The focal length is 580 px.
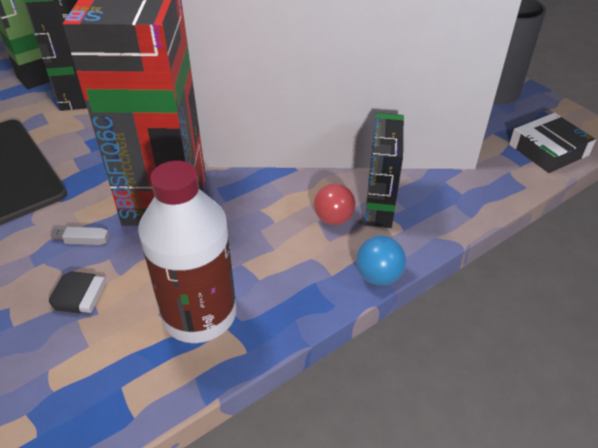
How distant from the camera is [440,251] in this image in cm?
53.9

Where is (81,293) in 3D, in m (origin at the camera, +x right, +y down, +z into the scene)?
(-0.180, 0.058, 0.490)

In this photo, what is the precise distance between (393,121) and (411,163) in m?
0.096

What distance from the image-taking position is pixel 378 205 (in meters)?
0.541

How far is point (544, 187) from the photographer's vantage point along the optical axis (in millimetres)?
604

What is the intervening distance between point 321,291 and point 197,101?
0.730 ft

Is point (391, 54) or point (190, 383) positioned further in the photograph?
point (391, 54)

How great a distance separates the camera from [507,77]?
687 mm

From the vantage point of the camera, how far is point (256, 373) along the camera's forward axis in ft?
1.474

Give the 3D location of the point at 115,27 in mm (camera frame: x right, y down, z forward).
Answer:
(-132, -141, 417)

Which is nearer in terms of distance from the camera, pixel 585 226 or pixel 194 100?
pixel 194 100

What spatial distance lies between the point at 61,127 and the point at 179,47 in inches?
10.50

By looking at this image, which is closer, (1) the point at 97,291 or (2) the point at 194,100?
(1) the point at 97,291

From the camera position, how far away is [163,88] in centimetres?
45.3

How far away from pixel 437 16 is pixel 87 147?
1.299 feet

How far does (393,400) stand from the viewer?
1186mm

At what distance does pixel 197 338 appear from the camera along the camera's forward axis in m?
0.464

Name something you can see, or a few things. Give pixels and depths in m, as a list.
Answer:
- ball (381, 260): 0.481 m
- phone (5, 172): 0.603 m
- box (135, 85): 0.451 m
- plug (77, 292): 0.491 m
